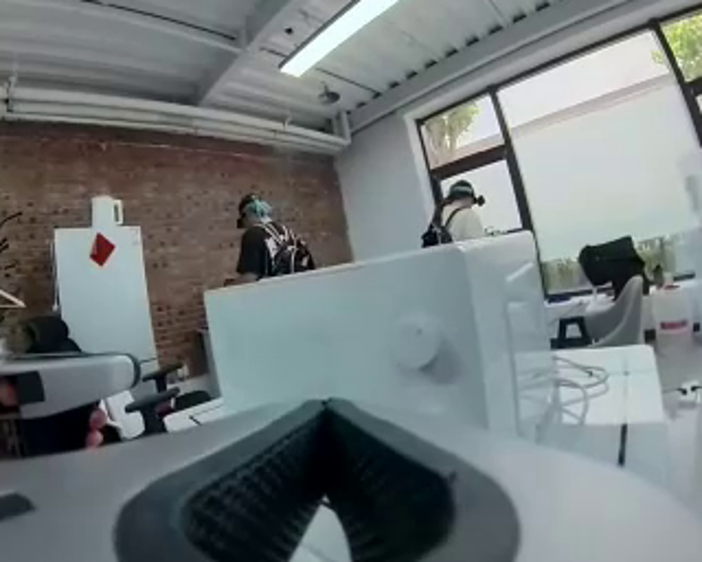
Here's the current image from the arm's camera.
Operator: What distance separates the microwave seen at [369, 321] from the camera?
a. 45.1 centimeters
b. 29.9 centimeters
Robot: b
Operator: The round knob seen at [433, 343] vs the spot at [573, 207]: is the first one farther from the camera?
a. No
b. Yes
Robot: a
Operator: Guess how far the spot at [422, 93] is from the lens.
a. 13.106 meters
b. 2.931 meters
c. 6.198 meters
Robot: b
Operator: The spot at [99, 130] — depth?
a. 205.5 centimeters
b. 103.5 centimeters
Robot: a
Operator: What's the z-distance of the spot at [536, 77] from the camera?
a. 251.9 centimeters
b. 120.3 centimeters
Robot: a
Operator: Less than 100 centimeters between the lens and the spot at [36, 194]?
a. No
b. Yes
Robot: a
